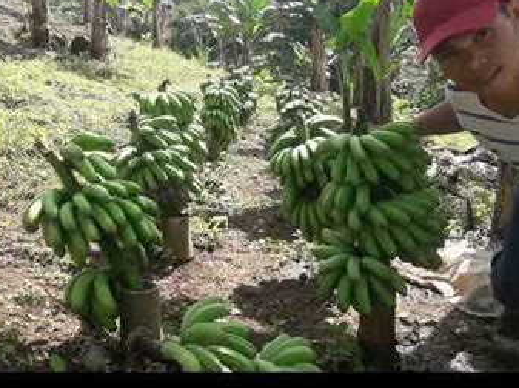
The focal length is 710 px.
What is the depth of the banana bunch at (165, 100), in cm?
336.7
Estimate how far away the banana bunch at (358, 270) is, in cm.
198.1
